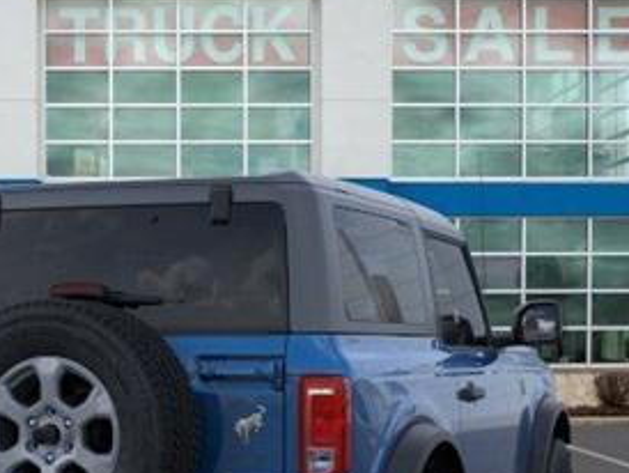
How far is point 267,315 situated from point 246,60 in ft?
68.7

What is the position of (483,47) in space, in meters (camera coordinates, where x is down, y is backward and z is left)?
(-3.63, -25.78, -3.22)

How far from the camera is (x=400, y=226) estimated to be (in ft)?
18.9

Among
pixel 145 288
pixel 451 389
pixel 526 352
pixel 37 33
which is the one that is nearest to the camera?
pixel 145 288

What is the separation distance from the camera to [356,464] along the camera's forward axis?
14.6ft

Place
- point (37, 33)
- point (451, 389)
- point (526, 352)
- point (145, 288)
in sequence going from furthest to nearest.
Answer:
point (37, 33) > point (526, 352) > point (451, 389) > point (145, 288)

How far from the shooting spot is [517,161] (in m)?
25.8

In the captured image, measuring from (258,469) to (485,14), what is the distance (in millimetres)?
22311

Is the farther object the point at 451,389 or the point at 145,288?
the point at 451,389

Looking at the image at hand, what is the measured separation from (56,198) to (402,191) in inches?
816

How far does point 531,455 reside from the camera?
7.03 meters

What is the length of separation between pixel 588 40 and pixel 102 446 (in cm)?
2291

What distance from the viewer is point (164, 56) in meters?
25.0

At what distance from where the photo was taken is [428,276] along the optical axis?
588 centimetres

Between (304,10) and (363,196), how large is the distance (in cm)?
2039

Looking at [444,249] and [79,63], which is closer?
[444,249]

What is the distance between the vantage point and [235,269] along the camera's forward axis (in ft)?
15.2

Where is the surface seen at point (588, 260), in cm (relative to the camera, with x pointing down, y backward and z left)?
(49, -2562, -527)

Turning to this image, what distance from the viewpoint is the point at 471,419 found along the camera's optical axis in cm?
590

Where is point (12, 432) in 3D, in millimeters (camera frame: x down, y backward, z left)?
(670, -4337, 1033)

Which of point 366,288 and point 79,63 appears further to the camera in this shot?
point 79,63

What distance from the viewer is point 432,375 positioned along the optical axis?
5.35m

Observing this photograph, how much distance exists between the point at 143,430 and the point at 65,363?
361 millimetres
